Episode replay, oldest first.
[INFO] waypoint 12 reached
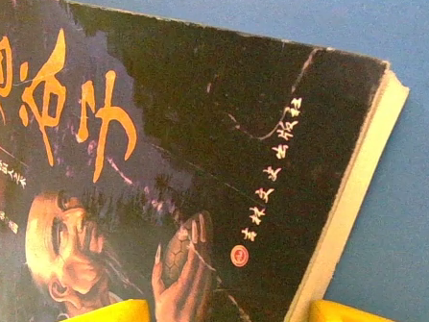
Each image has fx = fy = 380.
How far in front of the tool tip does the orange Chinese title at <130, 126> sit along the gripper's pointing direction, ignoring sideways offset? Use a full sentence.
Only counting the approach direction, the orange Chinese title at <130, 126> is forward of the fingertip plane by 4.6cm.

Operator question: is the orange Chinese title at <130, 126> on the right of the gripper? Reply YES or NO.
NO

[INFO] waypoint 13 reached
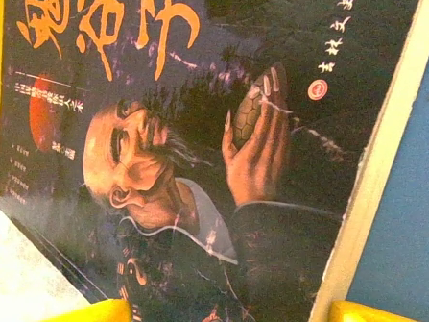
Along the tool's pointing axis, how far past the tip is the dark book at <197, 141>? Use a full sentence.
The approach depth from the fingertips to the dark book at <197, 141> is about 4.0cm.

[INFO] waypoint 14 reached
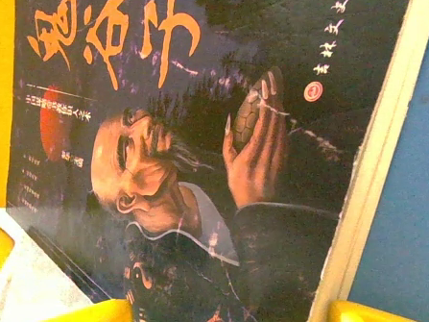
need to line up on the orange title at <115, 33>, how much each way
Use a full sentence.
The alignment correction needed for the orange title at <115, 33> in the end effector's frame is 4.7cm left and 5.8cm up.

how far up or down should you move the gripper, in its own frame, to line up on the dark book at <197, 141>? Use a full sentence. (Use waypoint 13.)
In the end effector frame, the vertical misalignment between the approach axis and the dark book at <197, 141> is 3.2cm up.

